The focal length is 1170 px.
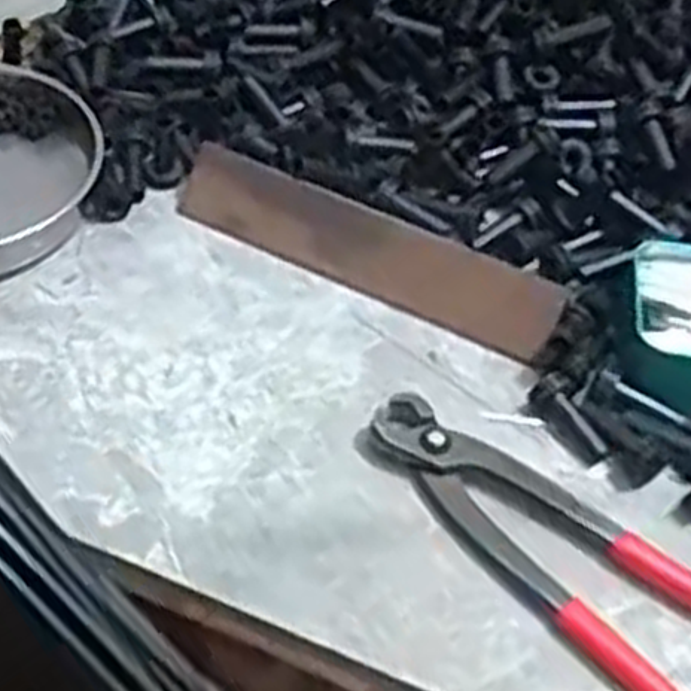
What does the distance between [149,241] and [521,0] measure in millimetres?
253

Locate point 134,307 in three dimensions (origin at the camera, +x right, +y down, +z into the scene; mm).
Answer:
(-95, -17, 521)

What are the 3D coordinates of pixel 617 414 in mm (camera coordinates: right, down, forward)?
(110, 27, 491)

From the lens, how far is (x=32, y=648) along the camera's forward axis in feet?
3.101

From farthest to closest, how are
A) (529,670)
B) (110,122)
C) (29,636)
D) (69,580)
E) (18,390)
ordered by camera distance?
(29,636)
(110,122)
(18,390)
(529,670)
(69,580)

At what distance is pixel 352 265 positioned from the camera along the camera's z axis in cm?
53.6

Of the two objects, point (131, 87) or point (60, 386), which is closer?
point (60, 386)

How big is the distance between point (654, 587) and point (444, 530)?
0.255 ft

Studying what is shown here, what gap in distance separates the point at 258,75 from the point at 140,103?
6.5 cm

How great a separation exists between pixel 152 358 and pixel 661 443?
211 millimetres

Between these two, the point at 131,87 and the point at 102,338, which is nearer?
the point at 102,338

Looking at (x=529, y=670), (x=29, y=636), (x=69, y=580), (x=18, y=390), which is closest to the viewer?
(x=69, y=580)

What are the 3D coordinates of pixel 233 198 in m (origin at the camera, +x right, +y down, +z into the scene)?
(-0.054, -0.070, 0.555)

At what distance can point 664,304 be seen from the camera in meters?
0.518

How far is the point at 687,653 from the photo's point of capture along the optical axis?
438mm

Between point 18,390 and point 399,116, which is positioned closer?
point 18,390

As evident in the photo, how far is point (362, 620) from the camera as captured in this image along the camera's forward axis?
1.413 ft

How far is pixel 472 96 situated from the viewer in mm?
599

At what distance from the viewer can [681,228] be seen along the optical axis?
55.9 cm

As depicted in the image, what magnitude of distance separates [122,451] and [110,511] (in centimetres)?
2.8

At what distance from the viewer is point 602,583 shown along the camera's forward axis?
1.482ft

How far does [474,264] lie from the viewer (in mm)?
525

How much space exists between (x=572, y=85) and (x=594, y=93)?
0.012 metres
